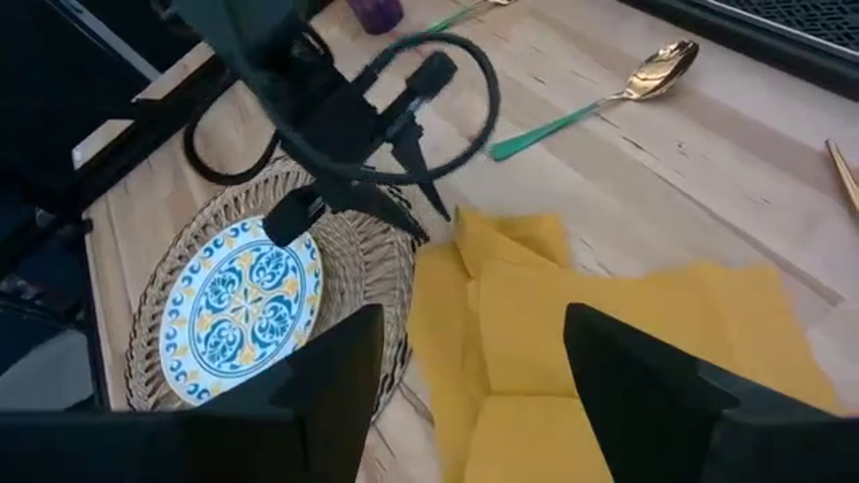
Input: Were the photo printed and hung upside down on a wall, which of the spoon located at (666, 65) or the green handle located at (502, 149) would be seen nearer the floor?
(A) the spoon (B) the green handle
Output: A
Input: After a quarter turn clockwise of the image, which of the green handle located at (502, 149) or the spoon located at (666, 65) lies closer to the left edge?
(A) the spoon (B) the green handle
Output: B
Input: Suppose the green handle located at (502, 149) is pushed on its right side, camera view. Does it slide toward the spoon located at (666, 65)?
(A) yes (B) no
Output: B
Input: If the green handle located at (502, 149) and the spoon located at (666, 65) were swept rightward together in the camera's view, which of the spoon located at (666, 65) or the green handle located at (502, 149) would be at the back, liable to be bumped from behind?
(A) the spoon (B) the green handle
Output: B
